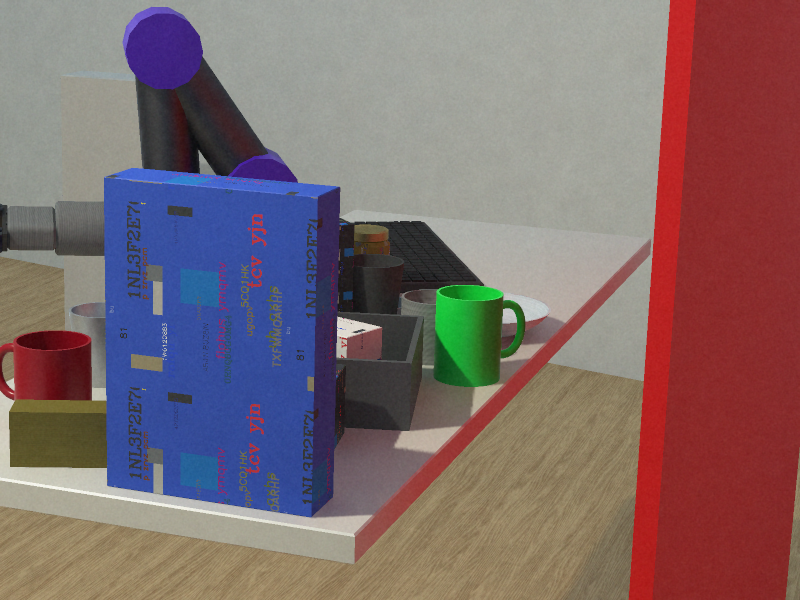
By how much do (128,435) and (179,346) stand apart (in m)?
0.107

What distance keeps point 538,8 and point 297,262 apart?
3.666 metres

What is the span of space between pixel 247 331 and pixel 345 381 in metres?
0.262

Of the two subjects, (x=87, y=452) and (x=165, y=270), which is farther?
(x=87, y=452)

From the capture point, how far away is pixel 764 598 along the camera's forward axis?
2485mm

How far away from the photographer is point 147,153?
2.037 m

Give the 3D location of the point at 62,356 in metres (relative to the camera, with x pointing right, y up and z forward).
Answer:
(-0.345, -0.058, 1.737)

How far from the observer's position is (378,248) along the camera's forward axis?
7.641 ft

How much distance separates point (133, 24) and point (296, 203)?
610 mm

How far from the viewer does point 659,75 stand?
4.869 metres

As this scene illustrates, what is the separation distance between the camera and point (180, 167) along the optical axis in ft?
6.678

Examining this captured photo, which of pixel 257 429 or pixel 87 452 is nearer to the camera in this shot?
pixel 257 429

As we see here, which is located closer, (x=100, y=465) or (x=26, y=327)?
(x=100, y=465)

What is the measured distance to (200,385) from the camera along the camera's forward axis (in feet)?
5.104

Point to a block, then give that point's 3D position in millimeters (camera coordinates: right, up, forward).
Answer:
(58, 434), at (-332, -131, 1650)

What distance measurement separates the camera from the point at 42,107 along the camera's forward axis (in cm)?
616.3

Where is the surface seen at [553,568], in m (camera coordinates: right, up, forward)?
(0.333, -0.582, 3.678)

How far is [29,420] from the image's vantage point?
5.396ft
